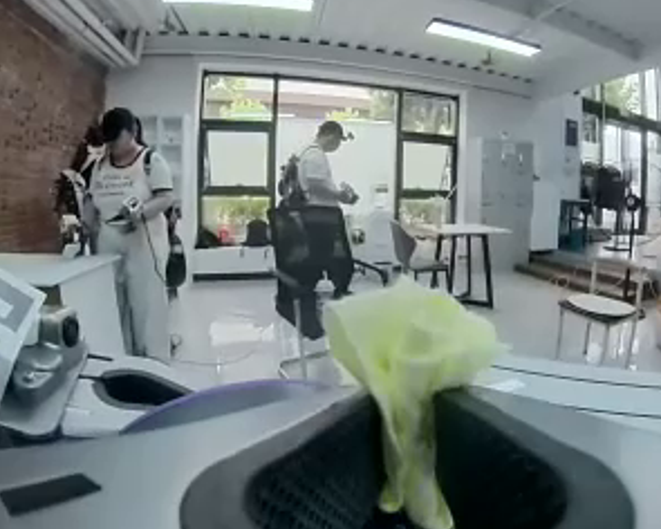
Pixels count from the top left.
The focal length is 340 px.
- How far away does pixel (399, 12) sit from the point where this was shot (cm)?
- around 273.2 centimeters
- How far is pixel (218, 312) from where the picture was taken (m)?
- around 3.258 meters
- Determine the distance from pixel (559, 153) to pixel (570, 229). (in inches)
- around 46.5 inches
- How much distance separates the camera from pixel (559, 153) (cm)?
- around 400.4 centimeters
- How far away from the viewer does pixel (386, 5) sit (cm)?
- around 264.8 centimeters
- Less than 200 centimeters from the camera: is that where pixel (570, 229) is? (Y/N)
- N
